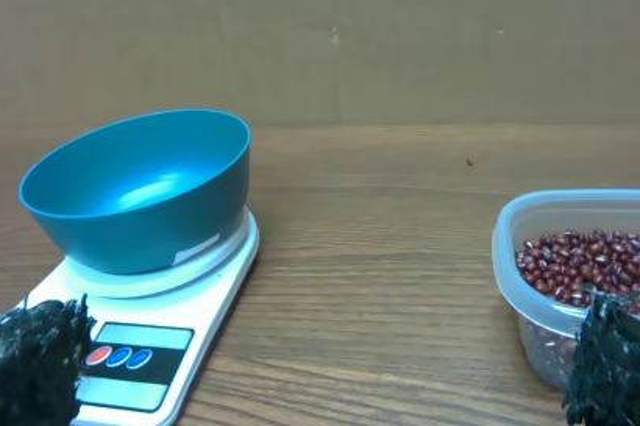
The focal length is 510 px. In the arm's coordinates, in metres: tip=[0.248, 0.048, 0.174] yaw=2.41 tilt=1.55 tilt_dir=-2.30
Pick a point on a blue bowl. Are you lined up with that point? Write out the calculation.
Blue bowl: at (133, 192)
Spot straight below the gripper: below the image
Error right in the image ≈ -0.193 m
Error up in the image ≈ 0.306 m
Image right, in the arm's axes = (cos(yaw), sin(yaw)) = (cos(2.41), sin(2.41)) = (-0.744, 0.668)
Image up, in the arm's axes = (-sin(yaw), cos(yaw)) = (-0.668, -0.744)
Move = error right × image right + error up × image up = -0.193 × (-0.744, 0.668) + 0.306 × (-0.668, -0.744) = (-0.061, -0.357) m
Goal = tip + move = (0.248, 0.048) + (-0.061, -0.357) = (0.187, -0.309) m
Length of the move = √((-0.061)² + (-0.357)²) = 0.362 m
Lined up (within 0.02 m)? 0.362 ≥ 0.02, so no
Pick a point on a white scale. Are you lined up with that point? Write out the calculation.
White scale: at (161, 309)
Spot straight below the gripper: below the image
Error right in the image ≈ -0.137 m
Error up in the image ≈ 0.187 m
Image right, in the arm's axes = (cos(yaw), sin(yaw)) = (cos(2.41), sin(2.41)) = (-0.744, 0.668)
Image up, in the arm's axes = (-sin(yaw), cos(yaw)) = (-0.668, -0.744)
Move = error right × image right + error up × image up = -0.137 × (-0.744, 0.668) + 0.187 × (-0.668, -0.744) = (-0.023, -0.231) m
Goal = tip + move = (0.248, 0.048) + (-0.023, -0.231) = (0.225, -0.183) m
Length of the move = √((-0.023)² + (-0.231)²) = 0.232 m
Lined up (within 0.02 m)? 0.232 ≥ 0.02, so no
